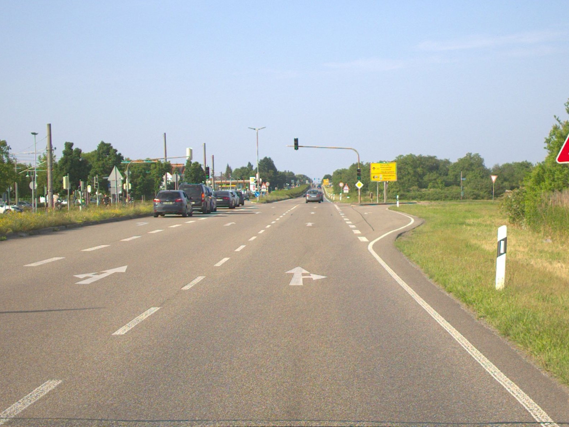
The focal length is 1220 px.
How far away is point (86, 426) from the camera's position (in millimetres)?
7795

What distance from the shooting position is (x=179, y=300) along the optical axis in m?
16.6

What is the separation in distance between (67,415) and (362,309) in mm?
7624

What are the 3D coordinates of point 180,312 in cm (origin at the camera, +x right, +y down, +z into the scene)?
(-126, 120, 1487)

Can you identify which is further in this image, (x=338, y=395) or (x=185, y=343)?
(x=185, y=343)

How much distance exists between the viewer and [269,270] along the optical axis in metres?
22.5

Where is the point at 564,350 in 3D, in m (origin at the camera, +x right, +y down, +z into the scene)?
(2.45, 1.19, 10.65)

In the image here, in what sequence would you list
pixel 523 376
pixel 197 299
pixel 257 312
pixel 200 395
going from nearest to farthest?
pixel 200 395
pixel 523 376
pixel 257 312
pixel 197 299

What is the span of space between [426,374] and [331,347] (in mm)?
1837

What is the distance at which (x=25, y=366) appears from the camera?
10364 mm

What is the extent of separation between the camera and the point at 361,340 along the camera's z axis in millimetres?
12256

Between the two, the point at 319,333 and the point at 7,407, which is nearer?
the point at 7,407

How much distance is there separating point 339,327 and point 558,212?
25.3 metres

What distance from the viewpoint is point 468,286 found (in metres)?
17.6

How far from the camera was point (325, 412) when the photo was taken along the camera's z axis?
820cm

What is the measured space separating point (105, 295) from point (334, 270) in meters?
6.51

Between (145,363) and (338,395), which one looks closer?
(338,395)

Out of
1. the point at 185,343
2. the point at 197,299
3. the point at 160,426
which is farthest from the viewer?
the point at 197,299

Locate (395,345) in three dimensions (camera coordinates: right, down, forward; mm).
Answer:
(1087, 1277, 11857)

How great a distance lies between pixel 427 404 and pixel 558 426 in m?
0.97

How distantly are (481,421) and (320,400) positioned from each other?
1348 millimetres

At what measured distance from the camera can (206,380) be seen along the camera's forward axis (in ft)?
31.5

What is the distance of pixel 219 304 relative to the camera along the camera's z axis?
16.0m
